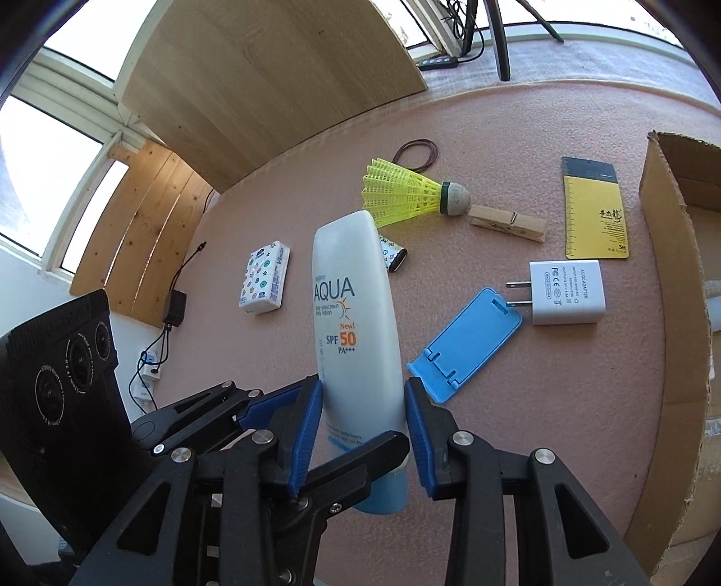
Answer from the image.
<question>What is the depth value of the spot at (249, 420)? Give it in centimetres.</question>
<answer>12.6 cm or so.</answer>
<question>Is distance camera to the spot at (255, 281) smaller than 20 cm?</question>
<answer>Nope</answer>
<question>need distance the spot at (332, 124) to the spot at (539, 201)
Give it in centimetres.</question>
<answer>Straight line: 36.1 cm.</answer>
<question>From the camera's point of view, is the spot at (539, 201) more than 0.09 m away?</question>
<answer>Yep</answer>
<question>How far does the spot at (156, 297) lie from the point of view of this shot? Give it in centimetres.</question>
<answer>The spot at (156, 297) sits about 54.6 cm away.</answer>
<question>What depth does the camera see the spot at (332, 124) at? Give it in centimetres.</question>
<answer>The spot at (332, 124) sits about 38.0 cm away.</answer>
